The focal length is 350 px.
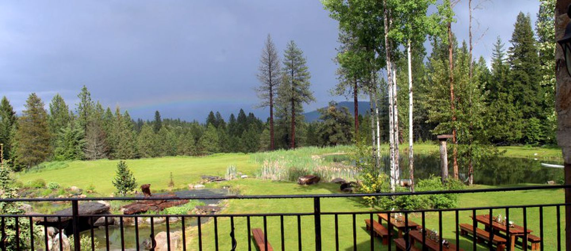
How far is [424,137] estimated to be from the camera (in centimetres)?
4806

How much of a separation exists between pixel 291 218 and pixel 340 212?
7.77 meters

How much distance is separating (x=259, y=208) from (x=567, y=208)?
9.57 meters

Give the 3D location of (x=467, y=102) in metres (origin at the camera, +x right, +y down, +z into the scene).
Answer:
(8.28, -1.04, 15.80)

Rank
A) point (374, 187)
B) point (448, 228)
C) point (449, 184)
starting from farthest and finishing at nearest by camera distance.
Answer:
point (449, 184), point (374, 187), point (448, 228)

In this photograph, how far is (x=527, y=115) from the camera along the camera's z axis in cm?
3725

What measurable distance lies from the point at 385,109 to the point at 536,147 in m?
16.7

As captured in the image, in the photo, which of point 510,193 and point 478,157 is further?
point 478,157

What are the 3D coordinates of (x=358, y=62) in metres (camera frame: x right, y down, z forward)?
(2.48, -2.16, 11.85)

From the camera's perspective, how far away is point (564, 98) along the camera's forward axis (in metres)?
3.57

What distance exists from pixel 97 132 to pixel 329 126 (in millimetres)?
28598

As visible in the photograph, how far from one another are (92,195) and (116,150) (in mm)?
33396

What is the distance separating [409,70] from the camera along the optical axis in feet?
31.8

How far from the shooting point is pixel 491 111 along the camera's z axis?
16.6 m

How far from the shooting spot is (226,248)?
852 cm

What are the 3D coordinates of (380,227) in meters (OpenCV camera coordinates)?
(2.24, 2.43, 8.25)

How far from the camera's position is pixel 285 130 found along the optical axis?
148 feet

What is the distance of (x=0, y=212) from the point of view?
7047mm

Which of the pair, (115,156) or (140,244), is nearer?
(140,244)

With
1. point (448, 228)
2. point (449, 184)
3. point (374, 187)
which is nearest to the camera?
point (448, 228)

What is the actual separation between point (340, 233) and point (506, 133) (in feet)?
95.1

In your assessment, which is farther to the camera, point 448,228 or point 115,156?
point 115,156

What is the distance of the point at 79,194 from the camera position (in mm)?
16938
